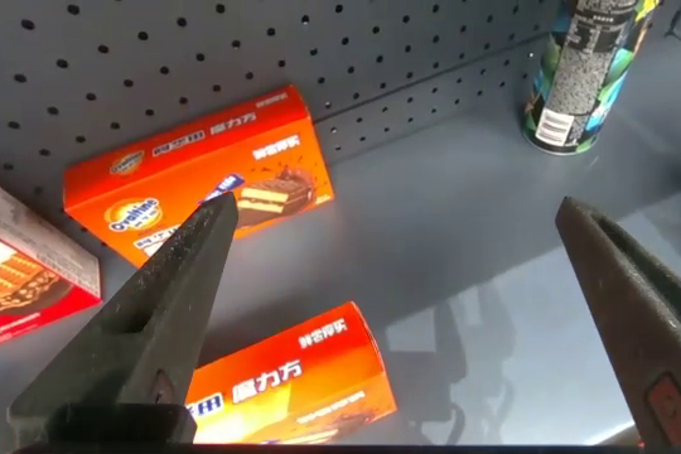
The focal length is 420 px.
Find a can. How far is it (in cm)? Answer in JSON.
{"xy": [595, 37], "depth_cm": 27.4}
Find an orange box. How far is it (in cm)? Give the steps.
Location: (245, 151)
Endpoints: (87, 227), (316, 141)
Apparent size = sqrt((316 - 87)**2 + (227 - 141)**2) = 245 px
Real size ~ 17.1 cm
Depth = focal length * real size / apparent size = 420 * 17.1 / 245 = 29.3 cm
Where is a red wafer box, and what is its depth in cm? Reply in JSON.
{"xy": [29, 271], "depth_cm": 27.8}
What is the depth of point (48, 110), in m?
0.26
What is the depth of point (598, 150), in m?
0.37
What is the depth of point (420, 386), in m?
0.28
